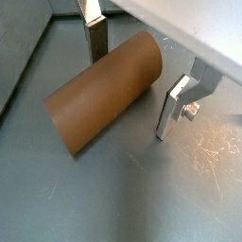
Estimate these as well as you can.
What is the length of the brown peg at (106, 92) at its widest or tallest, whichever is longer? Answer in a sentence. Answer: That's around 9.9 centimeters.
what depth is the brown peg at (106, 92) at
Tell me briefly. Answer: 11.3 centimeters or so.
